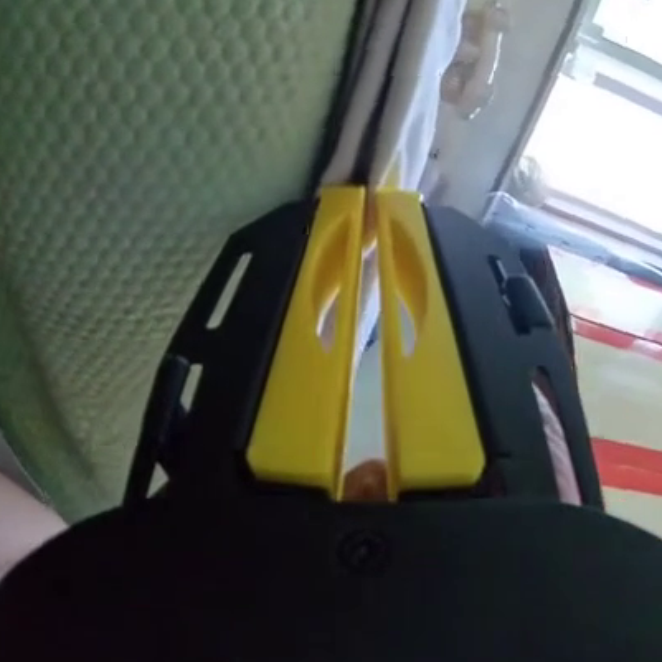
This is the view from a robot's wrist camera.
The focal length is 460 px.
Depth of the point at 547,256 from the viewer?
Somewhere near 206.0 cm.
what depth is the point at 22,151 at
Estimated at 14.3 cm.
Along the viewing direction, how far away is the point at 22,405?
About 28.4 cm.
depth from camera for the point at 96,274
The point at 96,274 sits about 19.2 cm away.
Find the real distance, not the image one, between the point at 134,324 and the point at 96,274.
Around 3.4 cm.
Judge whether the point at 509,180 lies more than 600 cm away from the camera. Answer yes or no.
No.
